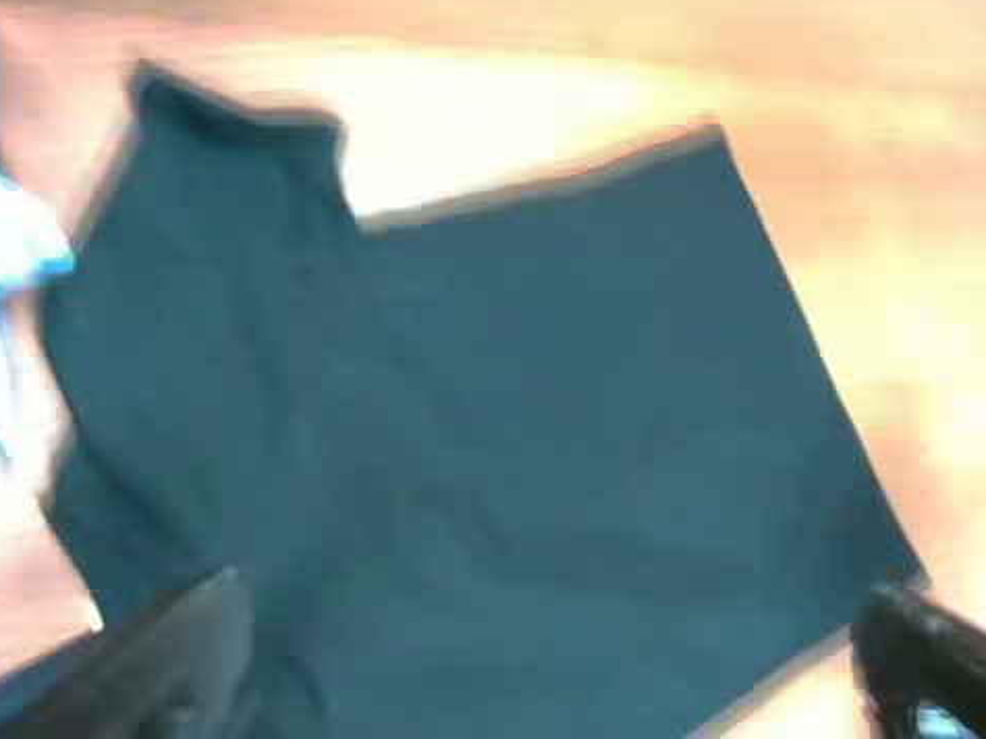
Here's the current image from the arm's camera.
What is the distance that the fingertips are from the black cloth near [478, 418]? 15.9 inches.
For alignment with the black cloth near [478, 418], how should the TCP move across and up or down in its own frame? Left by 2.3 inches, then down by 7.0 inches.
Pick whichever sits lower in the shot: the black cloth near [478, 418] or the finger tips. The finger tips.
